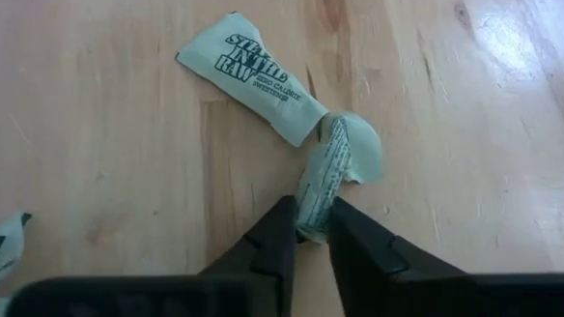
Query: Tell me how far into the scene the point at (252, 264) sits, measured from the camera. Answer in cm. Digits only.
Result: 6
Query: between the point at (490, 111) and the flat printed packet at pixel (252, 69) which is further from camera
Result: point at (490, 111)
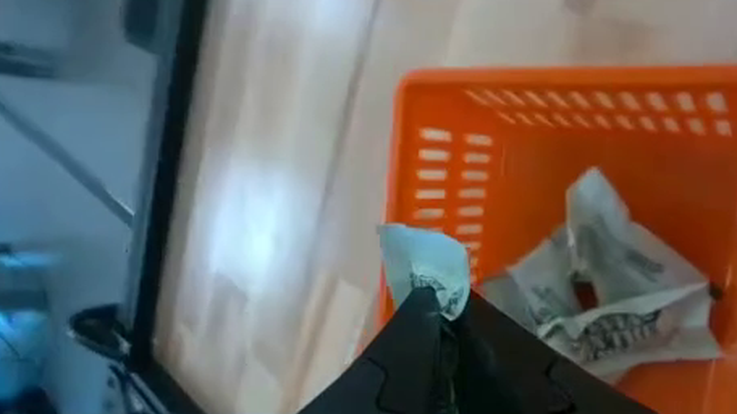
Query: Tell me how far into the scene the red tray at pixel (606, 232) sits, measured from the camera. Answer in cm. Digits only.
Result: 16
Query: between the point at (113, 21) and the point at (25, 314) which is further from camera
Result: point at (25, 314)
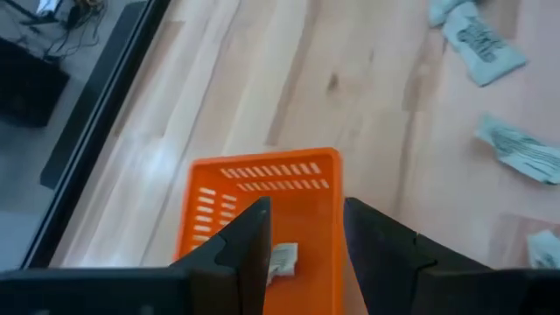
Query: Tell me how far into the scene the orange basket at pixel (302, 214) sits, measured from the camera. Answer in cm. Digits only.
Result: 22
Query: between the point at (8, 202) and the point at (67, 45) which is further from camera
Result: point at (67, 45)
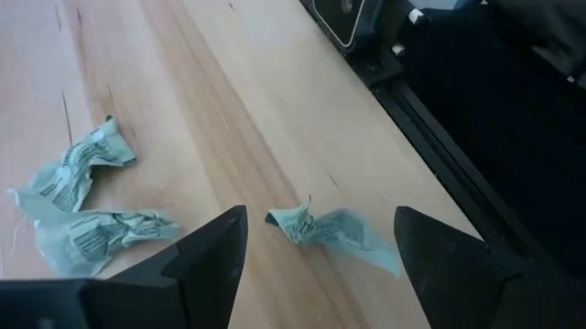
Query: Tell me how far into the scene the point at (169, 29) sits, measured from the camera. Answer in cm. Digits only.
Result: 18
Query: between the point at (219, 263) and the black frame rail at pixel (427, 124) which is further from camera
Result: black frame rail at pixel (427, 124)
